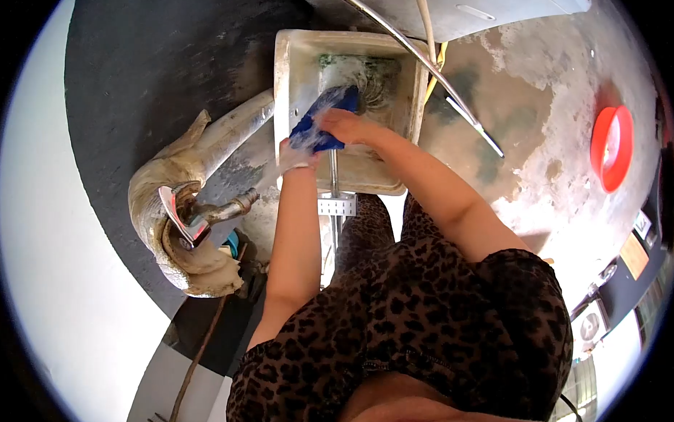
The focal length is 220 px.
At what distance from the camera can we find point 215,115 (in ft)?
1.211

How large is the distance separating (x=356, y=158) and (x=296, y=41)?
1.592 feet

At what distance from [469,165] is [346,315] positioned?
1.080 m

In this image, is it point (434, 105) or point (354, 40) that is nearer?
point (354, 40)

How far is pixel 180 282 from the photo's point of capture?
153 millimetres

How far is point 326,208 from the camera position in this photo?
65.8cm

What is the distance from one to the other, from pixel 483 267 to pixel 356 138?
289 mm

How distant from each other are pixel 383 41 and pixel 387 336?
24.57 inches

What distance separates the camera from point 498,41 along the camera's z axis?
24.31 inches

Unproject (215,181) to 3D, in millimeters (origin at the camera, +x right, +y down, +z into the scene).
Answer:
(-268, -61, 436)

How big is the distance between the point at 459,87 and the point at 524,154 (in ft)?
1.964

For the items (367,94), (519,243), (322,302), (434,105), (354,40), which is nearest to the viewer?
(519,243)

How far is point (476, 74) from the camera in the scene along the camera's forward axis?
2.451 ft

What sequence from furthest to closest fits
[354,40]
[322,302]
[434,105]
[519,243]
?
[434,105] → [354,40] → [322,302] → [519,243]

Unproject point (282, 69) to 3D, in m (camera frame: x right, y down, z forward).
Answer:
(-0.138, -0.355, 0.465)

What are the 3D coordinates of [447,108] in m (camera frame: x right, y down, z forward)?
(0.530, -0.482, 0.880)

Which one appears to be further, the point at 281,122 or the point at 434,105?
the point at 434,105

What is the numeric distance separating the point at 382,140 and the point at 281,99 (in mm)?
321

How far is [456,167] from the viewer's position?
3.350ft

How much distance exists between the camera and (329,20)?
0.633 m

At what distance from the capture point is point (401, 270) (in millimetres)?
279

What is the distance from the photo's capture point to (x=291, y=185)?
37.3 centimetres

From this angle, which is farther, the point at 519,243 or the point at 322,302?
the point at 322,302
